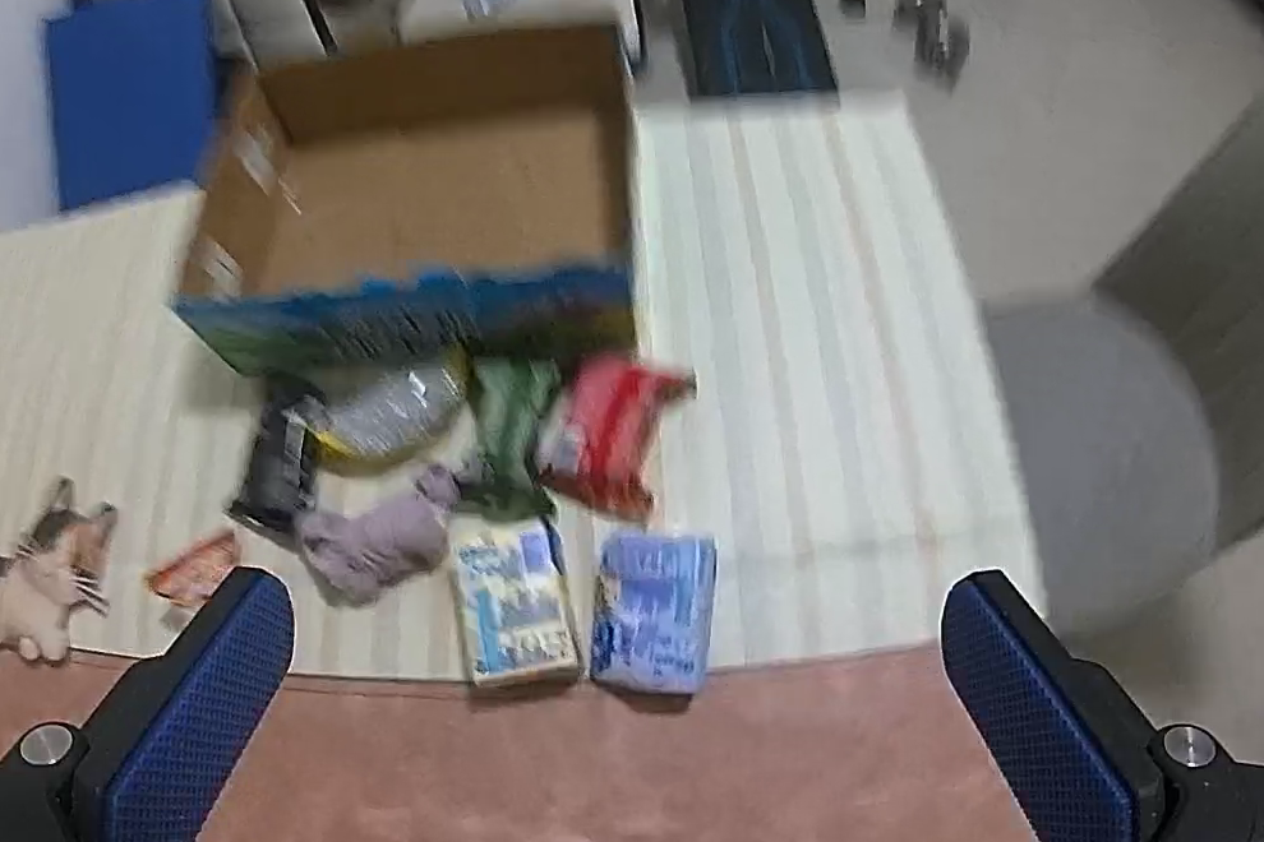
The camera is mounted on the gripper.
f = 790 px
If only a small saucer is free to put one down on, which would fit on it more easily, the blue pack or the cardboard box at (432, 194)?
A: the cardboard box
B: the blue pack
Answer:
B: the blue pack
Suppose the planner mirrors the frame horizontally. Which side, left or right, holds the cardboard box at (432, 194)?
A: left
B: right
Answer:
B: right
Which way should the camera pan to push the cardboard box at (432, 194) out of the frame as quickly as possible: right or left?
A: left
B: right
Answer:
B: right
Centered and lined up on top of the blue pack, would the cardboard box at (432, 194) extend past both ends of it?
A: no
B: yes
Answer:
B: yes
